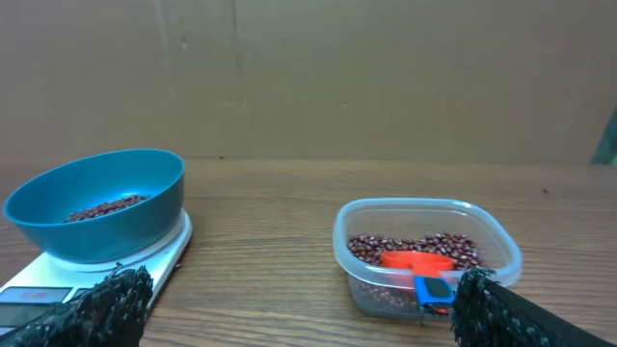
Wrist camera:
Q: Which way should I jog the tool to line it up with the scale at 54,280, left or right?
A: Left, no doubt.
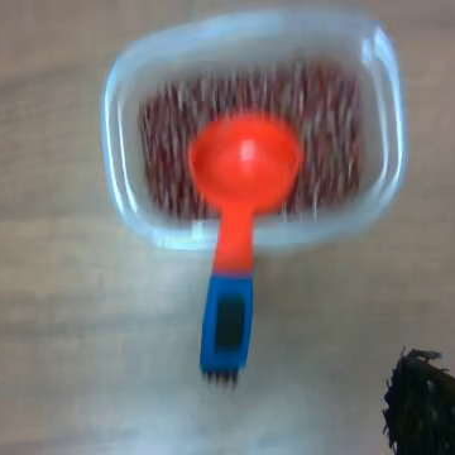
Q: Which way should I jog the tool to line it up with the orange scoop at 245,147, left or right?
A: Right, no doubt.
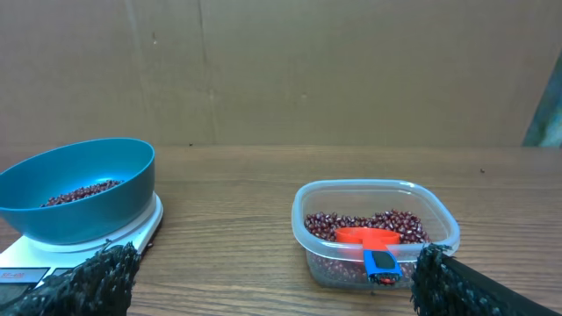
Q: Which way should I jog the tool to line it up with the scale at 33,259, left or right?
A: Left, no doubt.
